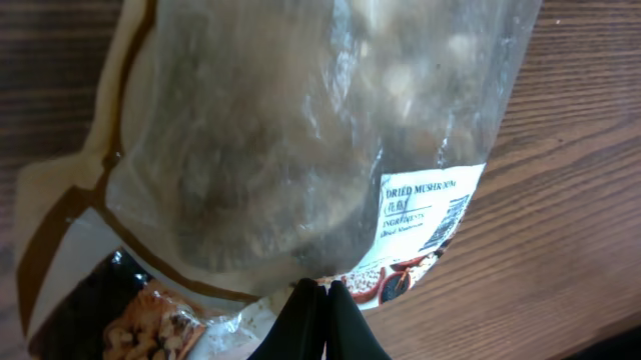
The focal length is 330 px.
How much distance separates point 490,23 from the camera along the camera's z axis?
0.385ft

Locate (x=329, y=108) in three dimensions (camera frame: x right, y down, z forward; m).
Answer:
(0.002, -0.025, 0.111)

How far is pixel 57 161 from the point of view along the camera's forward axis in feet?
0.30

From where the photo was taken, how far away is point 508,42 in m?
0.12

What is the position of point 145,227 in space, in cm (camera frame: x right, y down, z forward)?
(-5.8, 1.5, 10.6)

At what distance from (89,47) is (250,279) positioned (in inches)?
3.36

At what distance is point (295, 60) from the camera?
101 mm

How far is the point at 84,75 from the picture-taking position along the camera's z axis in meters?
0.09

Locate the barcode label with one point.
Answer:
(429, 212)

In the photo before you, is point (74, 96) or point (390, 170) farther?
point (390, 170)

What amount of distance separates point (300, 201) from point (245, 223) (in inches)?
0.82

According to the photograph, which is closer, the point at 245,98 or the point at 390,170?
the point at 245,98

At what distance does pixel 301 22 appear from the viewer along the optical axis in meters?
0.10

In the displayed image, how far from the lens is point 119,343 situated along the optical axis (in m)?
0.11

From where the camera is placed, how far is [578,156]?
16.3 centimetres

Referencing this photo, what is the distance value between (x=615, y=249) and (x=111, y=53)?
0.29 metres

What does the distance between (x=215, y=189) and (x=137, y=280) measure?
4.0cm
